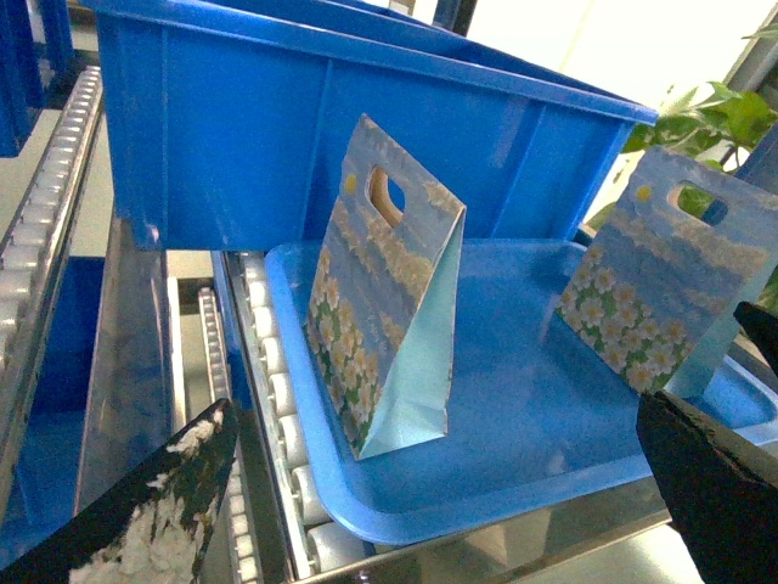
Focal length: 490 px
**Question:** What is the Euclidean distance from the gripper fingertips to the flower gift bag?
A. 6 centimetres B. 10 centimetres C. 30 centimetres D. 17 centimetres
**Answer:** D

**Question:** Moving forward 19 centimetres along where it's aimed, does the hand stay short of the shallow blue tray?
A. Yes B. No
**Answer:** B

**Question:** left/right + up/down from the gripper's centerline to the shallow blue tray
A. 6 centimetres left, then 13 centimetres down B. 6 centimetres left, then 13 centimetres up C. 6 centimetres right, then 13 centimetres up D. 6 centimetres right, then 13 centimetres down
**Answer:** D

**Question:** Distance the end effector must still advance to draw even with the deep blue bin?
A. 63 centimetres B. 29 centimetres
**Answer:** B

